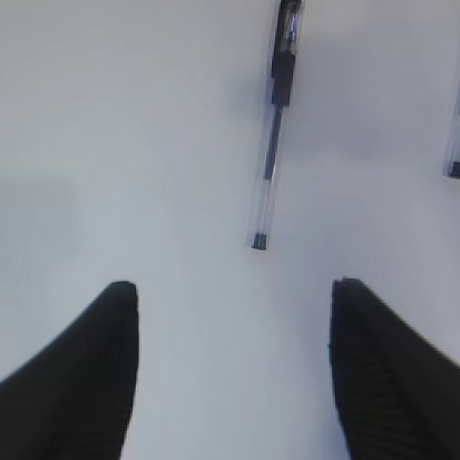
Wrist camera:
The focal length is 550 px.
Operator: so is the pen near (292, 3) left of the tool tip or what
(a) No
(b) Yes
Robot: a
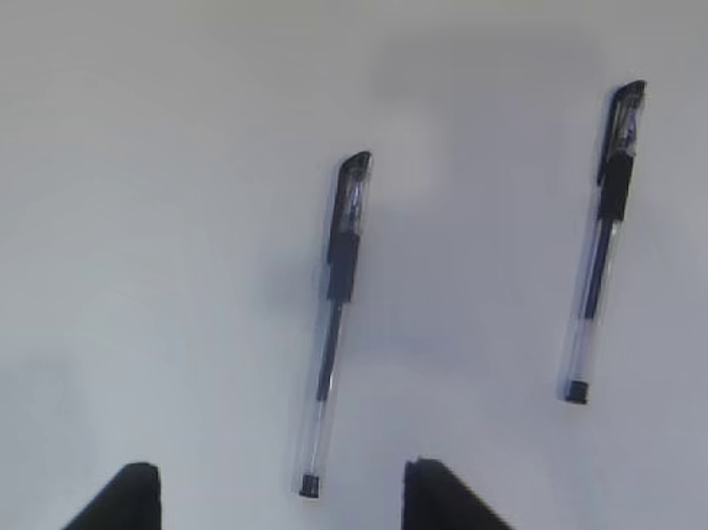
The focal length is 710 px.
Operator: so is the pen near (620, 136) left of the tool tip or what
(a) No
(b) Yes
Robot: a
